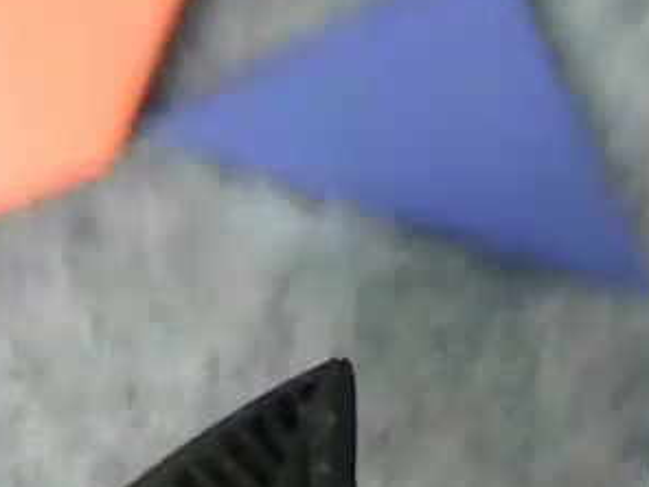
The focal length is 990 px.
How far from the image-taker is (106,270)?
129 millimetres

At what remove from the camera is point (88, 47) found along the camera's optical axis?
11.6 cm

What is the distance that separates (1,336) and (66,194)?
21mm

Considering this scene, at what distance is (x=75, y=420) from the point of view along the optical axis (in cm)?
13.3

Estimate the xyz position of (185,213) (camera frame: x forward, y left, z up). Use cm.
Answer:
(12.7, 1.8, 0.4)

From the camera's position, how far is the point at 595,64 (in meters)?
0.122

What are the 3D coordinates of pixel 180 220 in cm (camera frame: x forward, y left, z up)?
(12.7, 1.8, 0.3)

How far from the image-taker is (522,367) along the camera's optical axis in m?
0.130

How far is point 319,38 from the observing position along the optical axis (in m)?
0.118

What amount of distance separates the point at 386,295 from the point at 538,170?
1.02 inches

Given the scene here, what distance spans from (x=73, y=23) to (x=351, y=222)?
41mm

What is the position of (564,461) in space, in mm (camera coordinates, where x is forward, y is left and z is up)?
(133, -33, -30)

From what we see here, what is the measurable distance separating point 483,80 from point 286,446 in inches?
1.90

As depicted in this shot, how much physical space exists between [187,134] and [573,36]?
49mm

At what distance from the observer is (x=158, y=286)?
129 millimetres

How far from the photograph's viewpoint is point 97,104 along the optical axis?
4.62 inches

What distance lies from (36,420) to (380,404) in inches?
1.76

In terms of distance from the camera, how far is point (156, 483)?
102 mm
